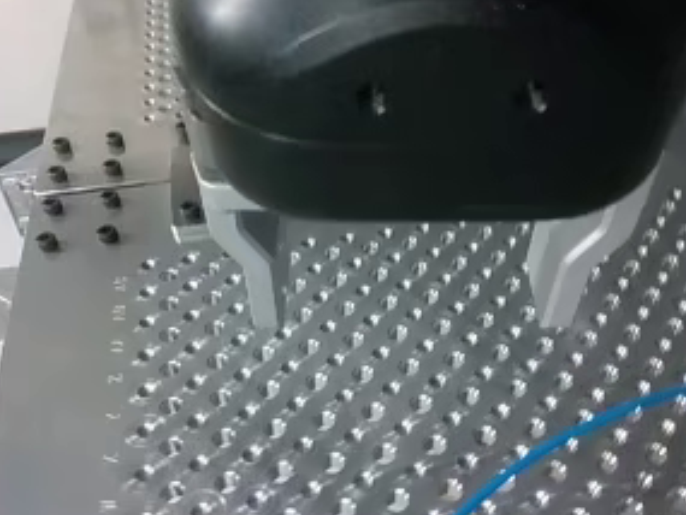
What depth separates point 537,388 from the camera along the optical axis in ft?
0.982

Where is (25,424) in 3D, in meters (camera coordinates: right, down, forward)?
(-0.127, 0.067, 0.293)

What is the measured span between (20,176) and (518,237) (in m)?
0.301

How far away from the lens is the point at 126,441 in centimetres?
28.6

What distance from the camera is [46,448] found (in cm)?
28.5

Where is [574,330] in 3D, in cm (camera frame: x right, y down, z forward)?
(10.3, 3.3, 32.3)

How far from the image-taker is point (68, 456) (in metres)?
0.282

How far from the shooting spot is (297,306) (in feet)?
1.110

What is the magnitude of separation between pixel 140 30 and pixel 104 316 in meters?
0.301

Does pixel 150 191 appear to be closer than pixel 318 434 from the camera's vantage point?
No

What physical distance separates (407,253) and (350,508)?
0.142m

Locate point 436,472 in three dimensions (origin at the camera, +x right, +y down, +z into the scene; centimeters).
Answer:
(3.5, 8.1, 27.2)

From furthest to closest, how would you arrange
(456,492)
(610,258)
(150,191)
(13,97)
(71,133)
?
(13,97), (71,133), (150,191), (610,258), (456,492)

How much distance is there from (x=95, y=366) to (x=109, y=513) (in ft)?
0.237

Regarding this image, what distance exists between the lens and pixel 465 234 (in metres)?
0.374

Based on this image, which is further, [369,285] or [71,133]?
[71,133]

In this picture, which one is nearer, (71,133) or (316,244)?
(316,244)

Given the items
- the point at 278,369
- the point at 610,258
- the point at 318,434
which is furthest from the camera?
the point at 610,258

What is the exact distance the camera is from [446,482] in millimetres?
269

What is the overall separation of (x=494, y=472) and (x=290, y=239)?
0.531 feet

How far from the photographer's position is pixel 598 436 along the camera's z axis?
0.922ft

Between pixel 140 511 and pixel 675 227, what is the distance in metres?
0.289

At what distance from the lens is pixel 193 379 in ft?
1.015
